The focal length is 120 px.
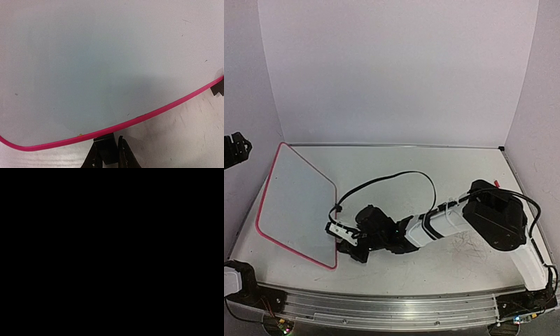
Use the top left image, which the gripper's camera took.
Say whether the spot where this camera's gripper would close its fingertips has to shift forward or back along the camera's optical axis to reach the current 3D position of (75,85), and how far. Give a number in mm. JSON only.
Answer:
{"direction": "back", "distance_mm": 19}

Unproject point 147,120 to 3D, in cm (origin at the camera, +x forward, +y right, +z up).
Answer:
(11.1, 3.8, -3.6)

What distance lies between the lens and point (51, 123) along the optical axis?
78mm

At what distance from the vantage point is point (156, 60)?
0.079 metres

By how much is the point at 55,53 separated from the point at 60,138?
2.46 inches

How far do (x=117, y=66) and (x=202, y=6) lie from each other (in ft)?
0.317

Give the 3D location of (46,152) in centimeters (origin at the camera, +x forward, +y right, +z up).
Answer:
(9.2, -6.0, -6.5)

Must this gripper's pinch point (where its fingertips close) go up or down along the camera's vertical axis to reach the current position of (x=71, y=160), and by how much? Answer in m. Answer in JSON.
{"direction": "down", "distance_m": 0.018}

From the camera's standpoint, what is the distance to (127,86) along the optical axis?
3.17 inches

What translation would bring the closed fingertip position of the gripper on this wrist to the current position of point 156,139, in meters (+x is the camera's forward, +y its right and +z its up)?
(0.009, 0.043, -0.002)

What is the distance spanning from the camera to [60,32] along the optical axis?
0.061 m

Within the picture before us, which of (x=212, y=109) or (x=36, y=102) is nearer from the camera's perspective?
(x=36, y=102)

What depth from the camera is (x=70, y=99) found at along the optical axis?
0.255 feet

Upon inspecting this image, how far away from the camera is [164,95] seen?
92mm

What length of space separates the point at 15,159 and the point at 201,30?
8.61 inches

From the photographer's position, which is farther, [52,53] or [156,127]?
[156,127]

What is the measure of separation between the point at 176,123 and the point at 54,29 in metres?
0.136

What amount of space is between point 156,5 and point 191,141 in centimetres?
13.2

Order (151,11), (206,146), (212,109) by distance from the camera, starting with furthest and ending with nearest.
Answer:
(212,109) > (206,146) > (151,11)

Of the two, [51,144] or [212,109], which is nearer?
[51,144]

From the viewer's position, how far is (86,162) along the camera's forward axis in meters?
0.063

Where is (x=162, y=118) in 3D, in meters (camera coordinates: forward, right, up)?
(0.112, 0.055, -0.035)

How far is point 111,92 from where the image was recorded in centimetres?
7.9

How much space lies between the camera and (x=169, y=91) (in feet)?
0.302

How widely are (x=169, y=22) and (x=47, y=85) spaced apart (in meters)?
0.094

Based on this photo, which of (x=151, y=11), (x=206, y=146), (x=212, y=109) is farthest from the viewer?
(x=212, y=109)

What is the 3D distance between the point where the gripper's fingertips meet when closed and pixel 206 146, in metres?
0.112
